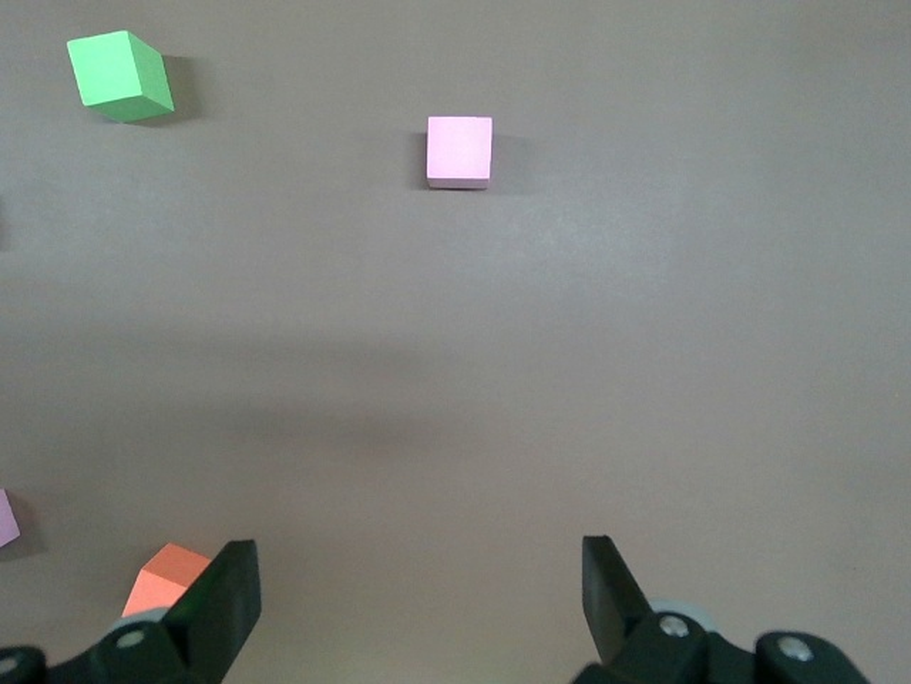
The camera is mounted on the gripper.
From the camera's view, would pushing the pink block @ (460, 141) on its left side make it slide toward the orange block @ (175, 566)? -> no
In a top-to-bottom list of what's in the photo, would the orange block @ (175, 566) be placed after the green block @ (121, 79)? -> yes
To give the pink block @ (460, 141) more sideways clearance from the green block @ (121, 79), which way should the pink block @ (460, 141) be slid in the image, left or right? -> right
